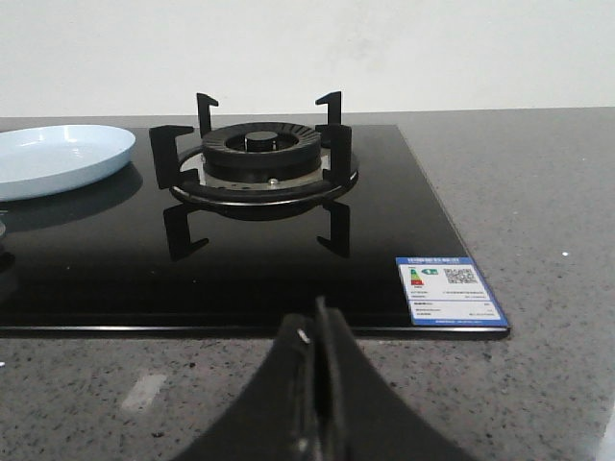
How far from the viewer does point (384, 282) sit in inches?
10.77

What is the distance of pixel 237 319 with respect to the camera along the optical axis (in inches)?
9.79

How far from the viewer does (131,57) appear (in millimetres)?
681

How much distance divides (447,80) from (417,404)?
59.0cm

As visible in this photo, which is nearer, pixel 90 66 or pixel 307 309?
pixel 307 309

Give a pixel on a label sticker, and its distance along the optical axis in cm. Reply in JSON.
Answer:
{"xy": [450, 290], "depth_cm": 26.4}

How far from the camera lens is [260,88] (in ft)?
2.299

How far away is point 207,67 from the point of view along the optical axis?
2.254ft

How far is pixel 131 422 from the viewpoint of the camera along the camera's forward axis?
7.71 inches

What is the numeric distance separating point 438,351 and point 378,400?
0.543 ft

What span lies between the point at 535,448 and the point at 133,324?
192 mm

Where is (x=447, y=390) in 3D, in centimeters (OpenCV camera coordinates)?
(6.2, 7.4, 20.7)

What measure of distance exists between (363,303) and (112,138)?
1.234 feet

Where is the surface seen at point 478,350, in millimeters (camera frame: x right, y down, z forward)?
(84, 63, 230)

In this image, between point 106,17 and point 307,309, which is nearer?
point 307,309

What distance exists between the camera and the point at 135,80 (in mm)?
696

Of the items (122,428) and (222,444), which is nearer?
(222,444)

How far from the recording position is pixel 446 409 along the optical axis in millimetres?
197
